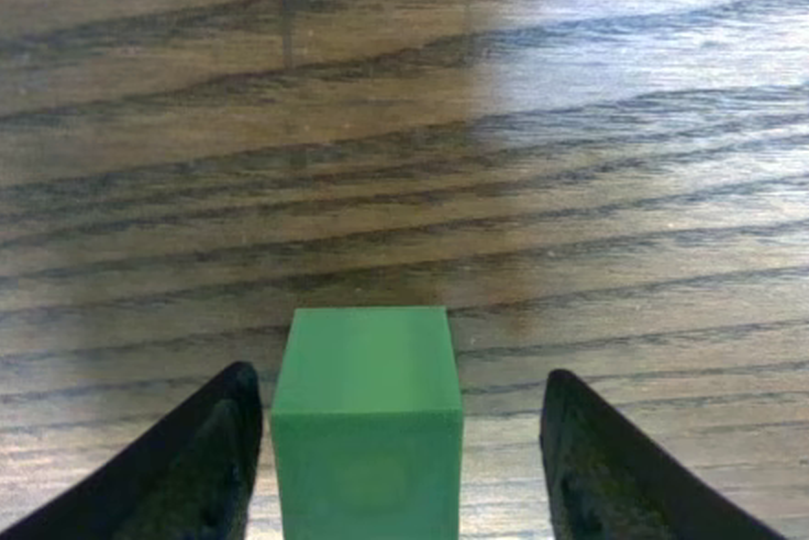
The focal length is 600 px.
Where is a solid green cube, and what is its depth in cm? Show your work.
Pixel: (365, 419)
Endpoints: (272, 423), (461, 423)
Apparent span = 461 − 272 = 189 px
Real span ≈ 2.5 cm
Distance from the camera = focal length × real span / apparent span = 600 × 2.5 / 189 = 7.9 cm
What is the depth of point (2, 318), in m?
0.101
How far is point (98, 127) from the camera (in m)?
0.089
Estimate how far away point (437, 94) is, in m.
0.089
